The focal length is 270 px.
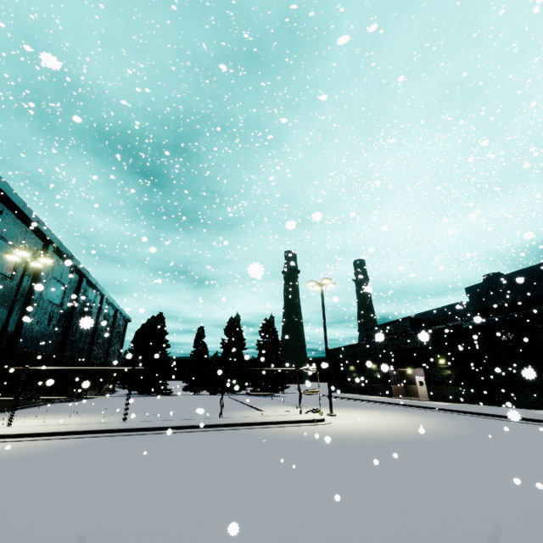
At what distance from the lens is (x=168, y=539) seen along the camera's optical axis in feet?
15.3

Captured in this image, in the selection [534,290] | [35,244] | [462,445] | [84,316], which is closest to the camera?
[462,445]

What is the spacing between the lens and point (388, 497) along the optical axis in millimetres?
6258

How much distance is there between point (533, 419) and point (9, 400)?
39899 millimetres

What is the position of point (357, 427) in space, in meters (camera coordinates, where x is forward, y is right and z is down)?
(15.36, 4.87, 8.81)

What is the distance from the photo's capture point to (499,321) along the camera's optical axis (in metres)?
23.5

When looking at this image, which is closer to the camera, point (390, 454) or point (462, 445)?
point (390, 454)

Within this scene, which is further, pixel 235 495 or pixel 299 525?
pixel 235 495

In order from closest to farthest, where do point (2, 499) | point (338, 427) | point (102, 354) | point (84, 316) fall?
1. point (2, 499)
2. point (338, 427)
3. point (84, 316)
4. point (102, 354)

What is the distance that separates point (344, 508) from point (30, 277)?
1236 inches

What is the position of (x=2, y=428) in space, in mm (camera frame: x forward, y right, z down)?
(14102, -13947, 8130)

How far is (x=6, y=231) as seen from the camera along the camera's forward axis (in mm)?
21656

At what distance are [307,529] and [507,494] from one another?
516 cm

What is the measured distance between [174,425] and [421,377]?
31.8 m

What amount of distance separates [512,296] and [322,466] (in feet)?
82.9

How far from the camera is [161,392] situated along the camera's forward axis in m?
48.1

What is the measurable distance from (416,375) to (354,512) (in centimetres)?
3520

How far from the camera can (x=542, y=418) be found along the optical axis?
1605 centimetres

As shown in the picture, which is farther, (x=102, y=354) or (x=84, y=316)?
(x=102, y=354)

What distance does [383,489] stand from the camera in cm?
674

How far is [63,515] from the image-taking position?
552cm

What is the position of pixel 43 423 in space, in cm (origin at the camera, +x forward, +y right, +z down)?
(1538, -1291, 863)

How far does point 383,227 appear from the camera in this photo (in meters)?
7.80
